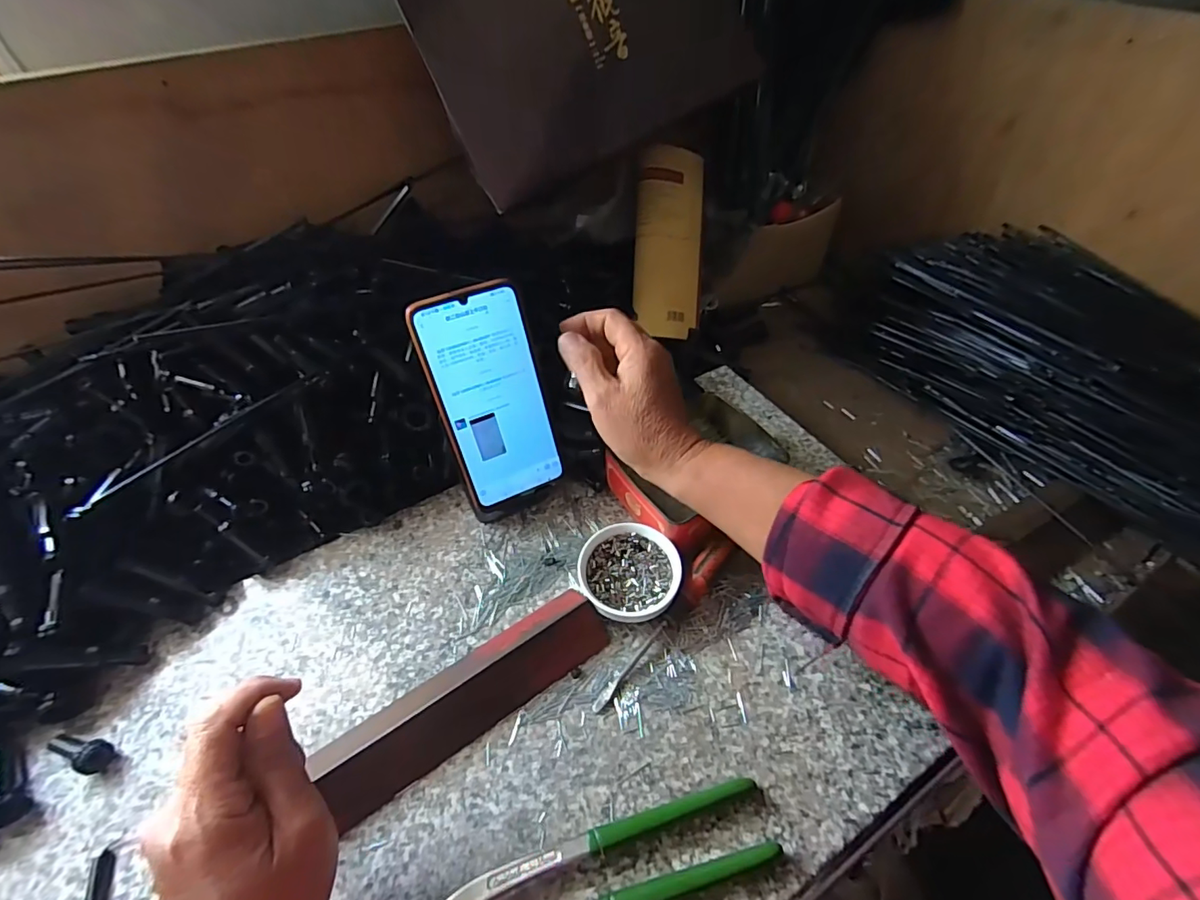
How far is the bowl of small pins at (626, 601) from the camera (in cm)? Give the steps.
Edge pixels: (576, 573), (683, 573)
Actual span ~ 7.8 cm
Span in the image = 683 - 576 = 107 px
Focal length ~ 530 px
Depth = focal length * actual span / span in the image = 530 * 7.8 / 107 = 38.6 cm
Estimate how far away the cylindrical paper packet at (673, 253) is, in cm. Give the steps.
Edge pixels: (673, 145), (664, 339)
Actual span ~ 20.7 cm
Span in the image = sqrt((673 - 664)**2 + (339 - 145)**2) = 194 px
Depth = focal length * actual span / span in the image = 530 * 20.7 / 194 = 56.6 cm
